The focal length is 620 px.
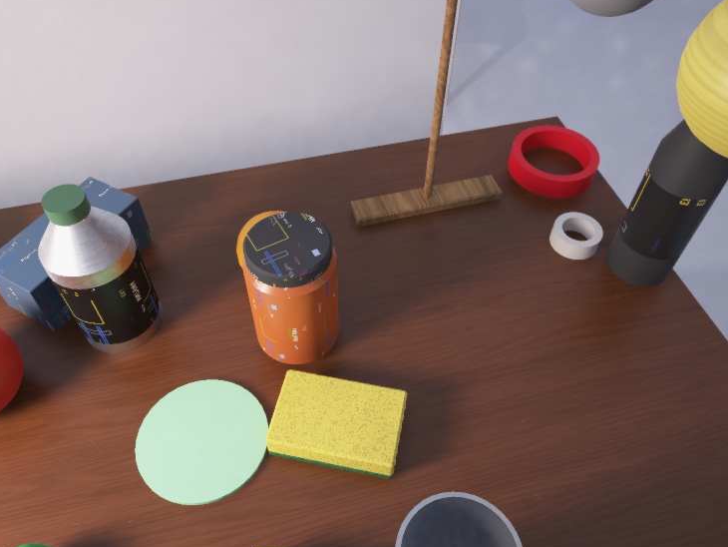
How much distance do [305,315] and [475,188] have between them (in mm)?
276

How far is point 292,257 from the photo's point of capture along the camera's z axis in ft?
1.492

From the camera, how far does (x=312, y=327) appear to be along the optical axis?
1.625ft

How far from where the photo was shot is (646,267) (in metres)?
0.576

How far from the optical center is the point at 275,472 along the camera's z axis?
476 mm

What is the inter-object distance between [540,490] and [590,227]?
0.912ft

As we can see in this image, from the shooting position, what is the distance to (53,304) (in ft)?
1.764

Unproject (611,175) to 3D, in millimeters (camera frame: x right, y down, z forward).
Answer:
(774, -307, 1943)

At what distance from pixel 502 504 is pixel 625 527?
0.295 feet

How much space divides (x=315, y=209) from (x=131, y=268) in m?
0.224

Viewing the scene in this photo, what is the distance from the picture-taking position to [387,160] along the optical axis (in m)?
0.709

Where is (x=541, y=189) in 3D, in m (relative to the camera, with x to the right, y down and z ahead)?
(0.191, -0.091, 0.669)

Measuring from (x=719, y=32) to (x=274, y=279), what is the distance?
0.311 meters

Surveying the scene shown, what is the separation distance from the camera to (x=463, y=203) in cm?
65.7

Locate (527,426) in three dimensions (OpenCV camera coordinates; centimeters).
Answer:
(13.2, 12.4, 50.3)

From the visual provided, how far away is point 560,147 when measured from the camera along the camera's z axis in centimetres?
72.2

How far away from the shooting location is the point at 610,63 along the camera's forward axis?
7.678 ft
